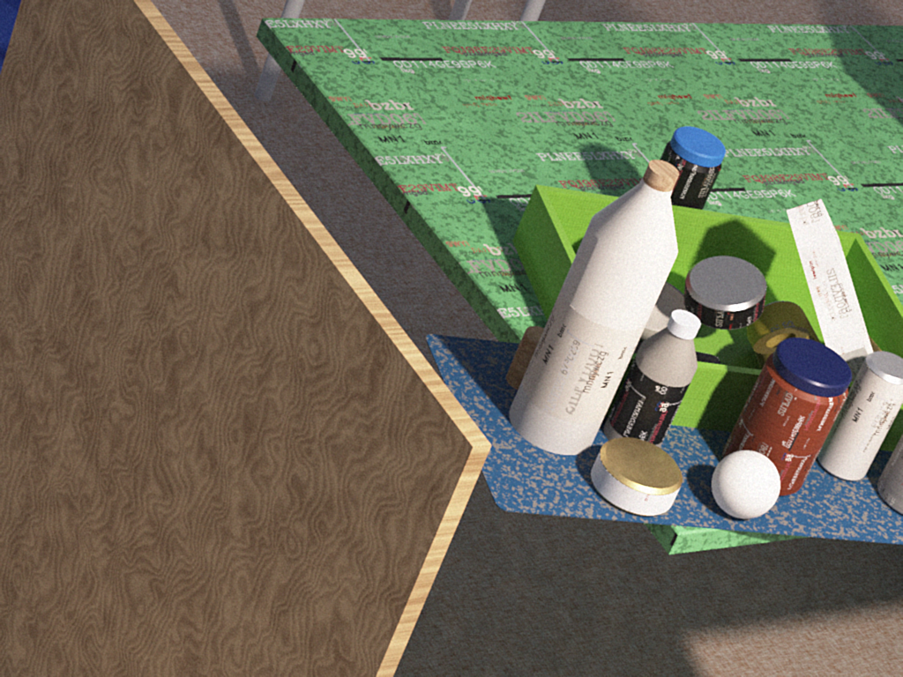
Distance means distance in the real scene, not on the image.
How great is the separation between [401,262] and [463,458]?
6.497 ft

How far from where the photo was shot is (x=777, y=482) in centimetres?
282.8

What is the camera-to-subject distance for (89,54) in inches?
120.96

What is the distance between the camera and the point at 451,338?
2945mm

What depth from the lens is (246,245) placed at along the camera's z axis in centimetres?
283.3

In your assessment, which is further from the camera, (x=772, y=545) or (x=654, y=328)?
(x=772, y=545)

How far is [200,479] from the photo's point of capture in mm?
2929

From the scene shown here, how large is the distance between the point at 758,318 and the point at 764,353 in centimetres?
10.4

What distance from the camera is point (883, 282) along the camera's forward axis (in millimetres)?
3181

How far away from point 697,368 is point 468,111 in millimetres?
573

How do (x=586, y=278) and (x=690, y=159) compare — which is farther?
(x=690, y=159)

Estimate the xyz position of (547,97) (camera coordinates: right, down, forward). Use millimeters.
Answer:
(113, -285, 3442)

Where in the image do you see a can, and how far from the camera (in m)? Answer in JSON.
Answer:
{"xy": [725, 293], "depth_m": 3.040}

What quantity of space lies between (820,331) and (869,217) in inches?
12.40

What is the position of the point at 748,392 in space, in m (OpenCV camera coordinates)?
(0.301, 0.055, 2.948)

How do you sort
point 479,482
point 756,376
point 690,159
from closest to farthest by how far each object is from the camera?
1. point 756,376
2. point 690,159
3. point 479,482

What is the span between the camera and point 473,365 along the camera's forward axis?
9.575 ft

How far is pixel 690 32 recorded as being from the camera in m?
3.717
